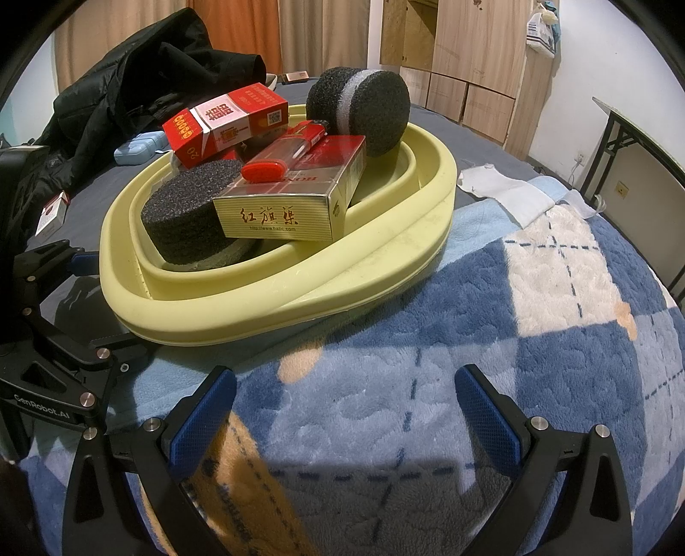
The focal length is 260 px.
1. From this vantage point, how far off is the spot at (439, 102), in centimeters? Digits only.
148.1
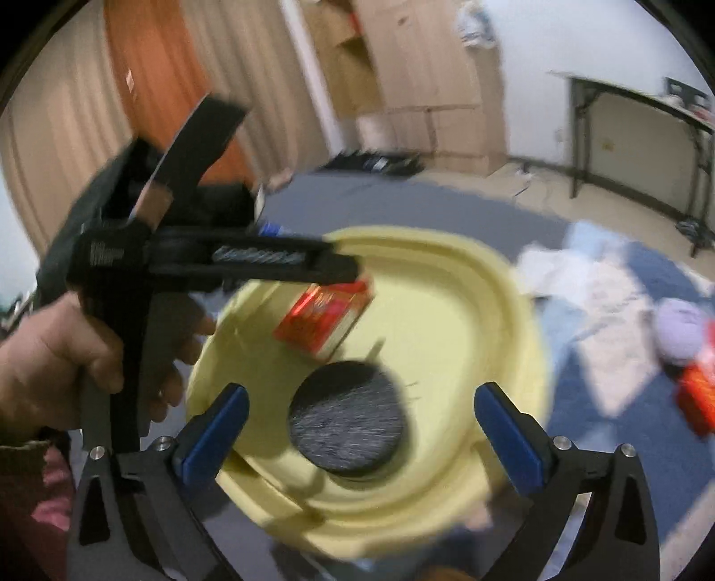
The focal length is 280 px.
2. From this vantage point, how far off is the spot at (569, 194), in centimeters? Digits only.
138.9
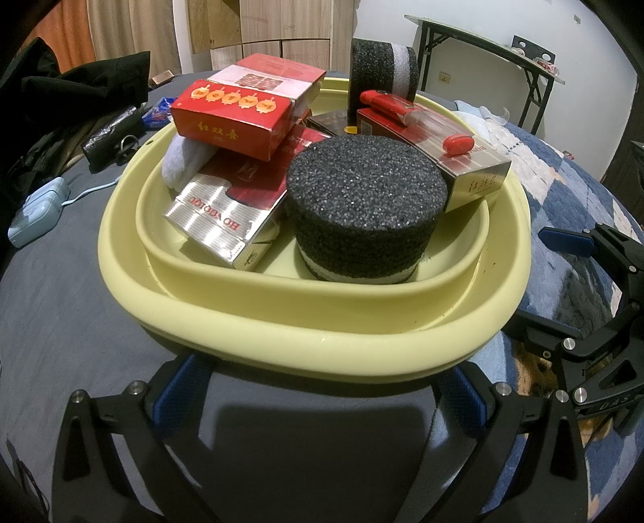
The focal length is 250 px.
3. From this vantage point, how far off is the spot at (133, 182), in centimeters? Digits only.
12.3
